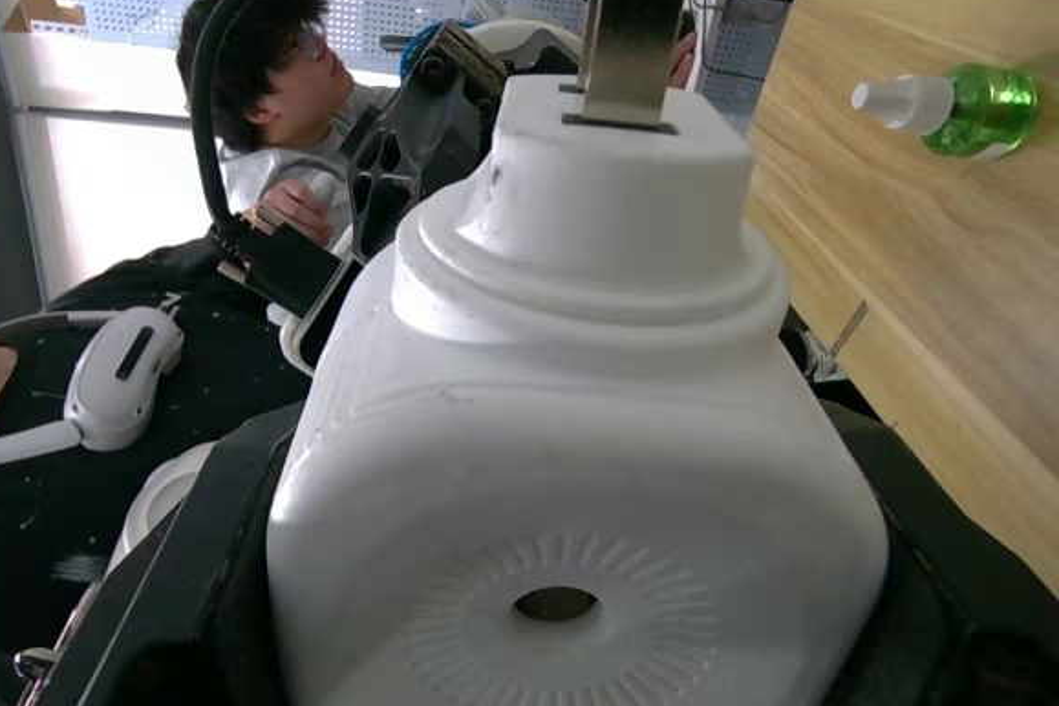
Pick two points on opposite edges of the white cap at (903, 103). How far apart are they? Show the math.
Physical span: about 2.5 cm
Edge pixels: (903, 77), (903, 128)
Apparent span = 128 - 77 = 51 px
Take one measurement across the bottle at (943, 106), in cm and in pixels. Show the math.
Physical span: about 3.9 cm
Edge pixels: (937, 151), (949, 72)
Apparent span = sqrt((949 - 937)^2 + (151 - 72)^2) = 80 px
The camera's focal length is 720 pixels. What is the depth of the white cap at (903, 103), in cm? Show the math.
Depth = focal length * physical span / apparent span = 720 * 2.5 / 51 = 35.3 cm
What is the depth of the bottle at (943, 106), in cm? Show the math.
Depth = focal length * physical span / apparent span = 720 * 3.9 / 80 = 35.1 cm
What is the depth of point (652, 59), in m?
0.062
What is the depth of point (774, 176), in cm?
59.1
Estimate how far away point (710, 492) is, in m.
0.059
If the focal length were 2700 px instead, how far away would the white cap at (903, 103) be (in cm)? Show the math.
Depth = focal length * physical span / apparent span = 2700 * 2.5 / 51 = 132.4 cm
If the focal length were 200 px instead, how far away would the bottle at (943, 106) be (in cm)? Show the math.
Depth = focal length * physical span / apparent span = 200 * 3.9 / 80 = 9.8 cm
